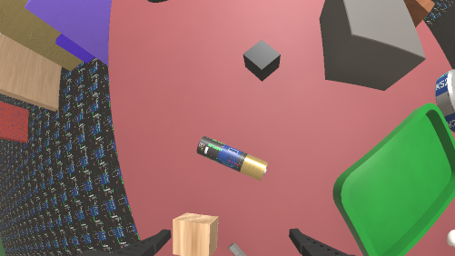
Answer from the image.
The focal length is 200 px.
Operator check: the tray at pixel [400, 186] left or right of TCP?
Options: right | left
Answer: right
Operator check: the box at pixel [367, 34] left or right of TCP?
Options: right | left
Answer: right
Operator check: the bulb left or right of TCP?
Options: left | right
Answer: right
